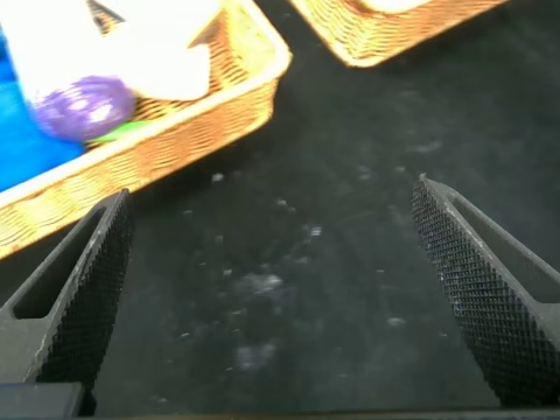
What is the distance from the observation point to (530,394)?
78mm

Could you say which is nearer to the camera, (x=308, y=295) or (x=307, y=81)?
(x=308, y=295)

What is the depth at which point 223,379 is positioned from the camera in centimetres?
24.5

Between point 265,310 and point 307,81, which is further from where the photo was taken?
point 307,81

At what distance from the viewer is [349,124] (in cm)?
35.0

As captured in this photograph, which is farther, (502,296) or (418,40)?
(418,40)

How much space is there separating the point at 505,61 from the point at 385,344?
0.335 meters

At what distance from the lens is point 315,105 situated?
0.351 m

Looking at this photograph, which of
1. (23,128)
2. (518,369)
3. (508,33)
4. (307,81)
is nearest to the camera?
(518,369)

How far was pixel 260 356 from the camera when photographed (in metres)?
0.256

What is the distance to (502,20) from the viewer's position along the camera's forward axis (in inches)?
17.62

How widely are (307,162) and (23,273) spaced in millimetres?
232

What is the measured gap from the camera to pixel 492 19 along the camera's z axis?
44.6cm

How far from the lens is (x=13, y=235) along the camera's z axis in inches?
9.06

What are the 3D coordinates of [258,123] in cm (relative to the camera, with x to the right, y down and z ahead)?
(-1.9, -7.4, 32.0)

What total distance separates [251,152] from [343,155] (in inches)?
3.19

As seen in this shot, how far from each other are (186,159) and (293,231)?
0.102m

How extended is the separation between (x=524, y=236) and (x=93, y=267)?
358mm

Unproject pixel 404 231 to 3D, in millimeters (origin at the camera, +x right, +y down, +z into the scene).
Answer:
(100, 18, 318)

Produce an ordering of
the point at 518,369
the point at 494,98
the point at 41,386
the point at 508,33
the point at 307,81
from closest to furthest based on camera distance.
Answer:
the point at 41,386
the point at 518,369
the point at 307,81
the point at 494,98
the point at 508,33

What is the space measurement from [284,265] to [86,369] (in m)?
0.209

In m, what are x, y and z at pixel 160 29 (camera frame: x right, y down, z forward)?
(-0.097, -0.146, 0.296)

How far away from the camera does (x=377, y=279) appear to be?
0.297 m
